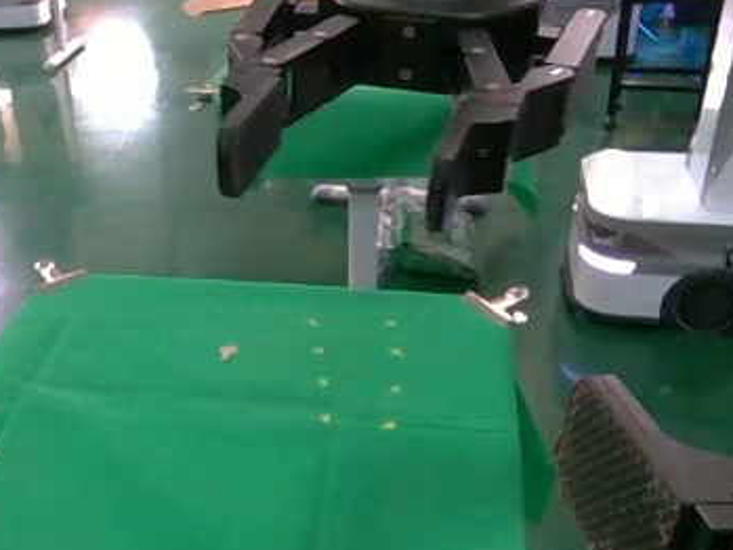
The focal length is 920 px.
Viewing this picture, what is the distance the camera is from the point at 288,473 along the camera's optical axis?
2.654ft

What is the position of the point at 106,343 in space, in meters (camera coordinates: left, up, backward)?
(0.283, -0.073, -0.960)

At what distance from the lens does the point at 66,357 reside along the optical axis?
92.6 cm

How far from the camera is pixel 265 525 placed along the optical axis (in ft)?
2.459

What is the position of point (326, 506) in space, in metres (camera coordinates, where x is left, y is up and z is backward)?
(0.036, -0.200, -0.777)

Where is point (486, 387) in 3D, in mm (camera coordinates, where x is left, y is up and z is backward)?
(-118, -116, -957)

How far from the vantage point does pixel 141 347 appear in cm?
96.2

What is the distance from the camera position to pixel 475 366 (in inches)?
39.04

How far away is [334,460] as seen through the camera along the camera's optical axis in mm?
831

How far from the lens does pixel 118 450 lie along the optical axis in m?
0.813

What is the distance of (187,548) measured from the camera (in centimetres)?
71.7

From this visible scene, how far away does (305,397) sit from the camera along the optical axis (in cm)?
91.3
